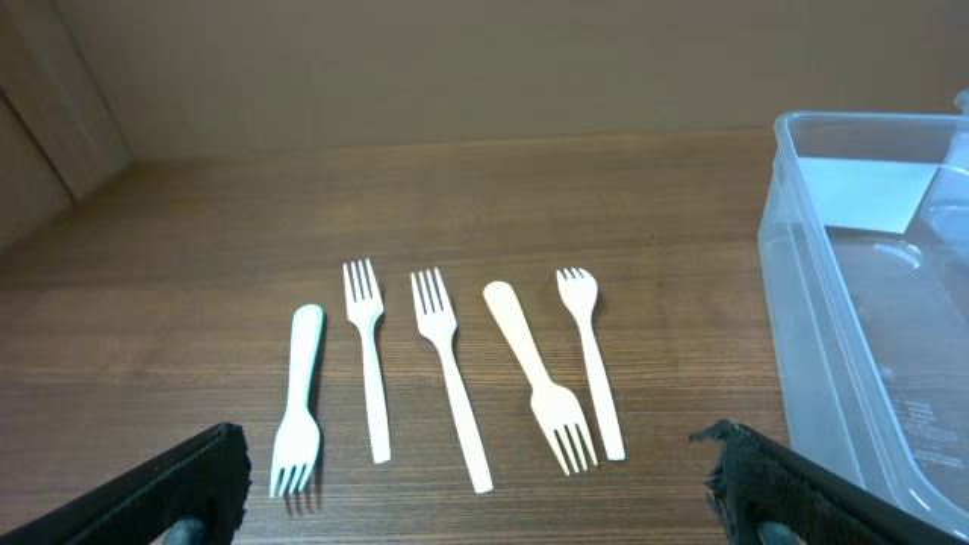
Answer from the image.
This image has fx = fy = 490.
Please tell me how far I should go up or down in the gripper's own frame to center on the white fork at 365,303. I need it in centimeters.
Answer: 11.3 down
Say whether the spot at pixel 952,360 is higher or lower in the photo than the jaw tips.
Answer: Higher
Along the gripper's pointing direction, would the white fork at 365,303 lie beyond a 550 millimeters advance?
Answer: No
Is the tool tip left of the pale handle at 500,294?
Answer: Yes
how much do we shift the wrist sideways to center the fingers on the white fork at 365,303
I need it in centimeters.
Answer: 9.2 left
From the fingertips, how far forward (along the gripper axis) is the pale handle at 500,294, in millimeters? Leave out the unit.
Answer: 255
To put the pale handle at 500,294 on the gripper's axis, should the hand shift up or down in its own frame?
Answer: down
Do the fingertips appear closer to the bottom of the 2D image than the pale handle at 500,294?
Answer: Yes
